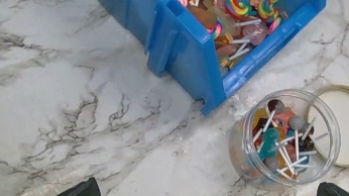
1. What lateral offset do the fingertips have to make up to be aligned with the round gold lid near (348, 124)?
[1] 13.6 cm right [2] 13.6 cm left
[1]
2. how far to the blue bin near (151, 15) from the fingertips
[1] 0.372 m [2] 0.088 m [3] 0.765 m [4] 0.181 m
[4]
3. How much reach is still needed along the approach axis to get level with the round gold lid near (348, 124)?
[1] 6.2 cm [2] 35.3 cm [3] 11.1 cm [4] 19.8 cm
[4]
